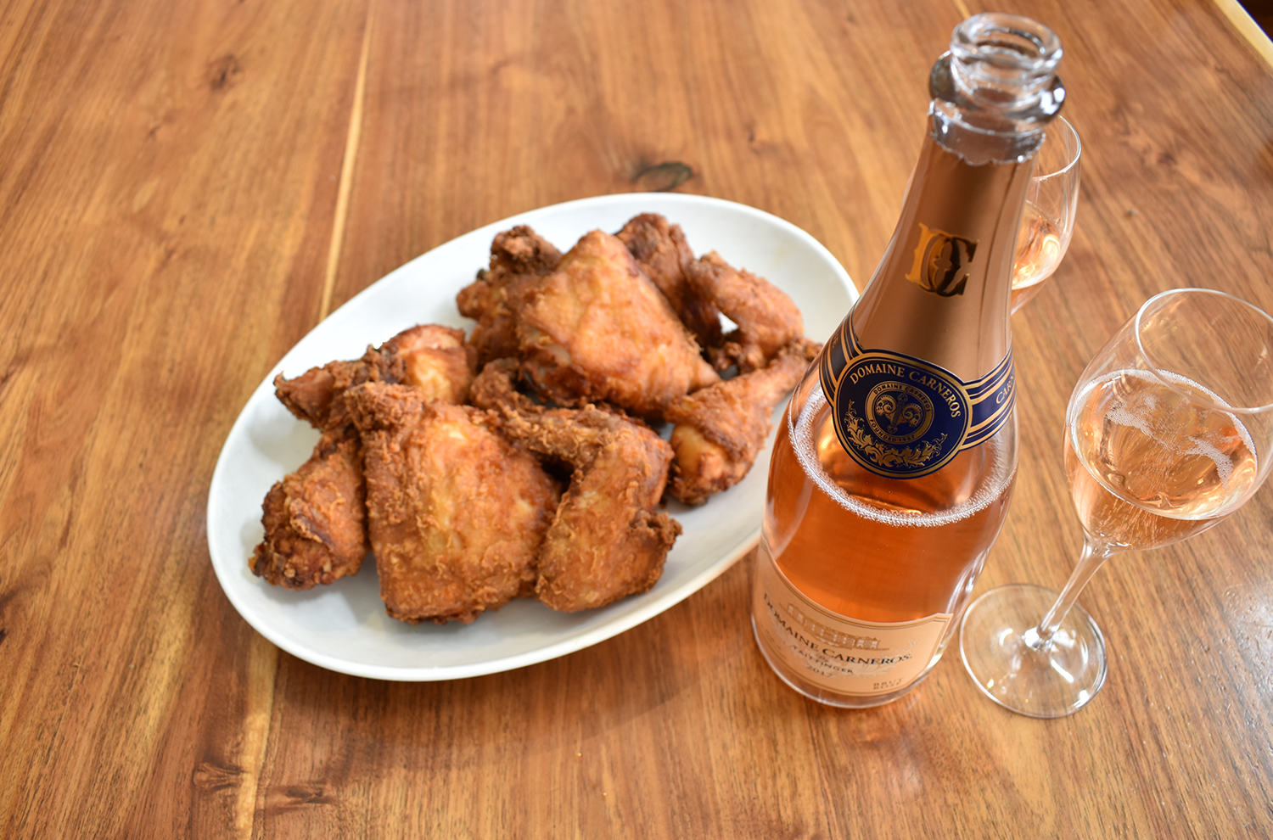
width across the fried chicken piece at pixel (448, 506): 0.078m
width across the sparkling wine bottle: 0.077m
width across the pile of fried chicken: 0.155m
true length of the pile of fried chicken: 0.271m
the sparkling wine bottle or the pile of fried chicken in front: the sparkling wine bottle
